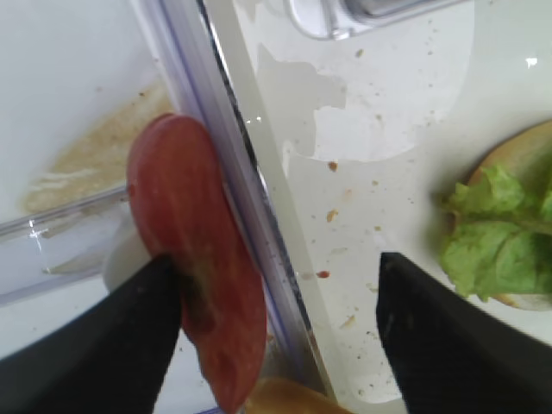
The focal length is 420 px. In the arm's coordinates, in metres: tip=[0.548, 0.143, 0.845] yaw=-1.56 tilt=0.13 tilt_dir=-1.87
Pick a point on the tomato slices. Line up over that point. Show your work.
Tomato slices: pixel (202, 285)
Where the gripper would land: (260, 196)
Error right in the picture ≈ -0.022 m
Error up in the picture ≈ 0.000 m
Picture right, in the arm's axes = (cos(yaw), sin(yaw)) = (cos(-1.56), sin(-1.56)) = (0.011, -1.000)
Picture up, in the arm's axes = (-sin(yaw), cos(yaw)) = (1.000, 0.011)
Move = error right × picture right + error up × picture up = -0.022 × (0.011, -1.000) + 0.000 × (1.000, 0.011) = (0.000, 0.022) m
Goal = tip + move = (0.548, 0.143) + (0.000, 0.022) = (0.548, 0.165) m
Distance to move = √(0.000² + 0.022²) = 0.022 m
Lined up before the move (within 0.02 m)? 0.022 ≥ 0.02, so no
